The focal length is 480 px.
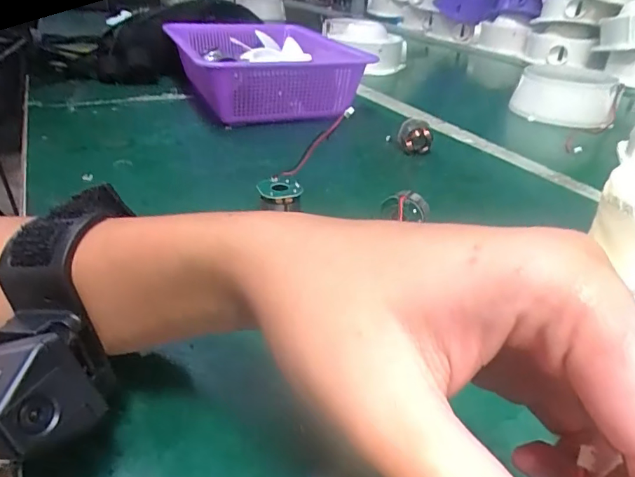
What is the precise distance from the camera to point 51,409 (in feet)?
0.472

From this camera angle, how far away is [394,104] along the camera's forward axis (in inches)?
23.79

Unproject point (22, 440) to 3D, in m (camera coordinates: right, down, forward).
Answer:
(-0.086, 0.058, 0.138)

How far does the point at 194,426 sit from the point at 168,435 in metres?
0.010

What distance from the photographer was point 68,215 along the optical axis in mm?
181

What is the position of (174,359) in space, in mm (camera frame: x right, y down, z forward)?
(-66, 56, 219)

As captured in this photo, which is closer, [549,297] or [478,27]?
[549,297]

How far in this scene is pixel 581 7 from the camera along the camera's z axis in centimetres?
77.4

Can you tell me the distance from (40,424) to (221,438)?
0.232ft

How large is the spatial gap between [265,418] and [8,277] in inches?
4.48

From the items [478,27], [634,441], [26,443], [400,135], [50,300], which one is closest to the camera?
[634,441]

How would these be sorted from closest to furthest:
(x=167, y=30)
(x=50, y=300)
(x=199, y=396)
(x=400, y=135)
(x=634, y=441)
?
(x=634, y=441) → (x=50, y=300) → (x=199, y=396) → (x=400, y=135) → (x=167, y=30)

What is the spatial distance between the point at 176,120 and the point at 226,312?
16.96 inches

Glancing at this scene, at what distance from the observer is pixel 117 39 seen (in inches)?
28.32

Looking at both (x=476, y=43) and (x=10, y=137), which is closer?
(x=10, y=137)

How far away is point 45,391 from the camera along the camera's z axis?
145mm

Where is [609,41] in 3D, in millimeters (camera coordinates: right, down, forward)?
(461, -312, 751)

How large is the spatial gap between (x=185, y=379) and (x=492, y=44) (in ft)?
3.071

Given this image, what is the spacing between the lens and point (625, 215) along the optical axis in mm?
263

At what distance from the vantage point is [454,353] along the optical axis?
0.316 feet

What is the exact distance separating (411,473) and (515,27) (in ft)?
3.213

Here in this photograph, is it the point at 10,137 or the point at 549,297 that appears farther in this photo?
the point at 10,137

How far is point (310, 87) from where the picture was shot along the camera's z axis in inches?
20.47
